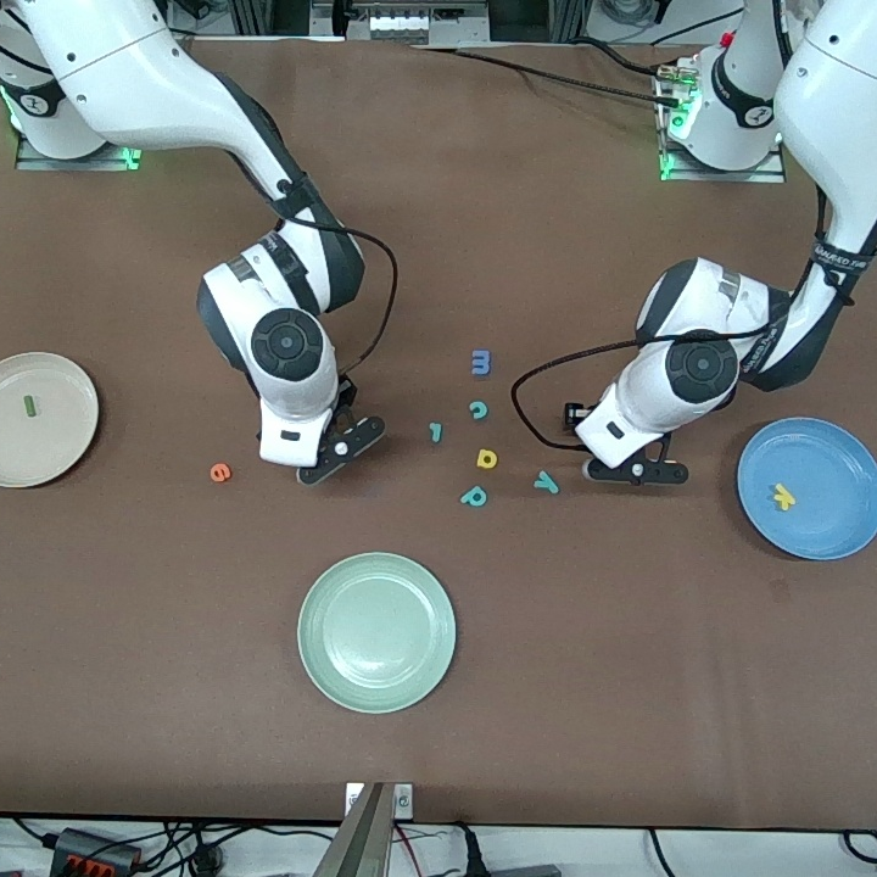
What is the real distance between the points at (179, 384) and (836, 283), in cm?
83.0
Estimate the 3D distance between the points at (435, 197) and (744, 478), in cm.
61.4
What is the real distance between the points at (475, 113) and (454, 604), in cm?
78.4
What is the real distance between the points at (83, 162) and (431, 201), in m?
0.565
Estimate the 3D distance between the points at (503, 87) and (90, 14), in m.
0.809
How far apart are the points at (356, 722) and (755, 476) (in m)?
0.632
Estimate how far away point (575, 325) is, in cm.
117.4
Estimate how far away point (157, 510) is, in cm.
108.6
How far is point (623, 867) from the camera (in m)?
0.947
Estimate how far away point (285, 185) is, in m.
0.788
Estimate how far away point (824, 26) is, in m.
0.647
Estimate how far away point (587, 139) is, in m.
1.282
